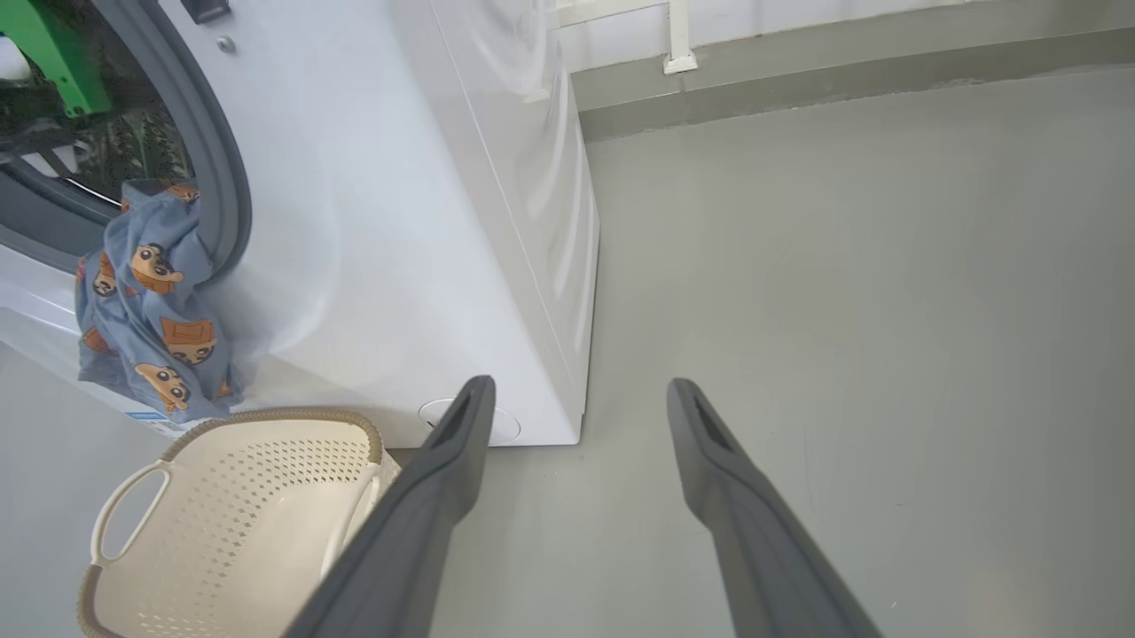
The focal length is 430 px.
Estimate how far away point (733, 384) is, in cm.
48.8
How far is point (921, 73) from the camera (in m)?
0.761
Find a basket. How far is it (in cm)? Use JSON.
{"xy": [270, 472], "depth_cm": 51.9}
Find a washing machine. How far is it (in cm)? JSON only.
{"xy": [379, 153], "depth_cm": 22.2}
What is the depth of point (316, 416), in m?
0.433
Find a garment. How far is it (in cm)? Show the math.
Position in the image: (155, 353)
Endpoints: (122, 215), (169, 418)
Size in pixels = √((169 - 122)² + (418 - 215)²) = 208 px
Actual size ≈ 15.6 cm
Distance from the camera = focal length · actual size / size in pixels = 430 · 15.6 / 208 = 32.2 cm
